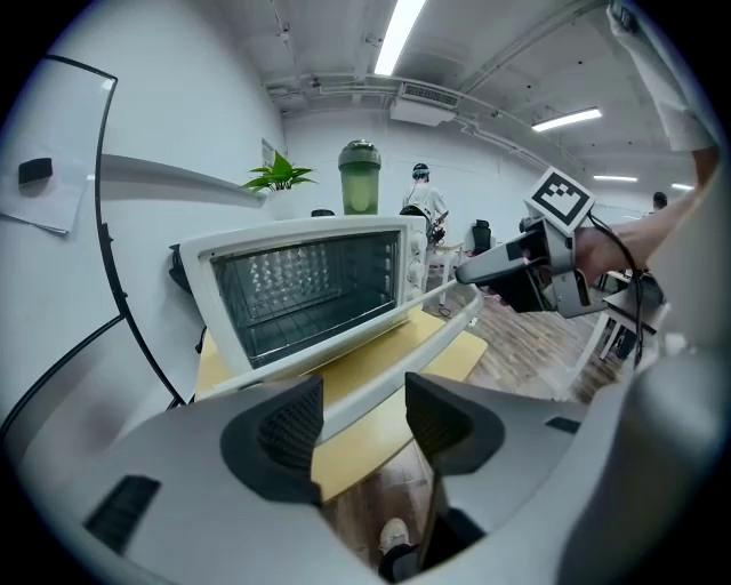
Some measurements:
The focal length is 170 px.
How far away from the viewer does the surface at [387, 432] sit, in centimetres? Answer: Roughly 21cm
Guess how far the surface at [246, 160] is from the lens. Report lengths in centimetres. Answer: Roughly 133cm
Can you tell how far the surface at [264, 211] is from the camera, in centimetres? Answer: Roughly 211cm
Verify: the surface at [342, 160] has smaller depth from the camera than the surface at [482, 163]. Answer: Yes
